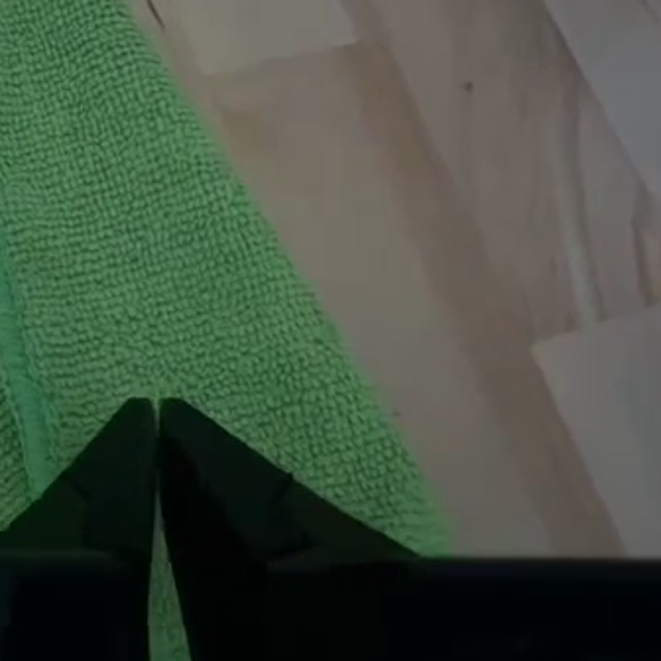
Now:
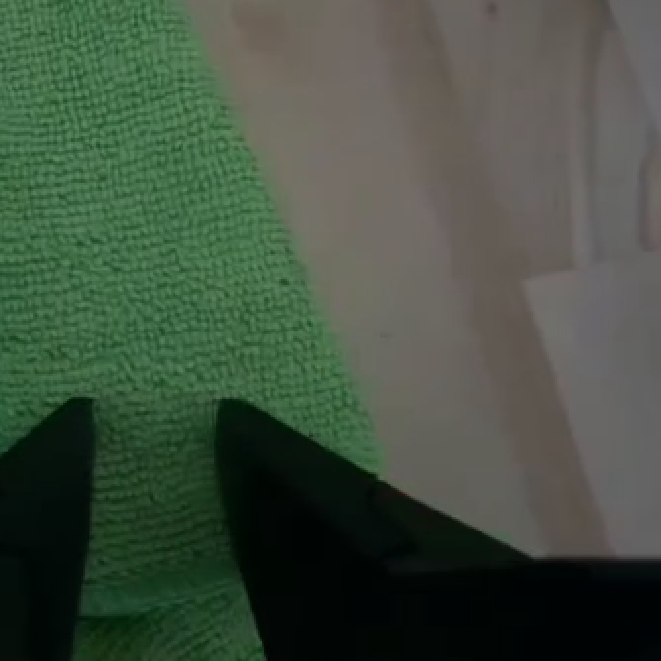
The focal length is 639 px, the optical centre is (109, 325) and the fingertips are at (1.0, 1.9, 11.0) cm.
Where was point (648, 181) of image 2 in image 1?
[642, 237]
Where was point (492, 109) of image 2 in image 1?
[478, 183]
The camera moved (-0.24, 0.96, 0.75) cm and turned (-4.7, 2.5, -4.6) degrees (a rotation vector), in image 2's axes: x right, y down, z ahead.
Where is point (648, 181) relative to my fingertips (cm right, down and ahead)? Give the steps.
Same point in image 1: (642, 237)
Lens distortion: small
Without the rotation = (642, 237) rotated by (4.7, -2.5, 4.6) degrees = (609, 228)
Disparity in y = 228 - 181 = 47 px
Pixels from centre = 228 - 325 = -97 px
Depth = (focal length * move down - pixels from centre * move ahead) / disparity = (639 * 0.96 - (-97) * 0.75) / 47 = (613.44 - (-72.75)) / 47 = 686.19 / 47 = 14.6 cm
Right of the camera ~ 12.5 cm
Down from the camera ~ -3.3 cm
Offset = (right, down, depth) - fingertips = (12.5, -3.3, 14.6) - (1.0, 1.9, 11.0) = (11.5, -5.2, 3.6) cm
Between the fingers? no
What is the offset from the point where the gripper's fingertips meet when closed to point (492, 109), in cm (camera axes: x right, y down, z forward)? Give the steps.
Same point in image 1: (478, 183)
Lens distortion: small
Without the rotation = (478, 183) rotated by (4.7, -2.5, 4.6) degrees = (461, 160)
Disparity in y = 160 - 109 = 51 px
Pixels from centre = 160 - 325 = -165 px
Depth = (focal length * move down - pixels from centre * move ahead) / disparity = (639 * 0.96 - (-165) * 0.75) / 51 = (613.44 - (-123.75)) / 51 = 737.19 / 51 = 14.5 cm
Right of the camera = (x - centre x) * depth / focal length = (492 - 109) * 14.5 / 639 = 8.7 cm
Down from the camera = (y - centre y) * depth / focal length = (109 - 325) * 14.5 / 639 = -4.9 cm
Offset = (right, down, depth) - fingertips = (8.7, -4.9, 14.5) - (1.0, 1.9, 11.0) = (7.7, -6.8, 3.5) cm
Between the fingers? no
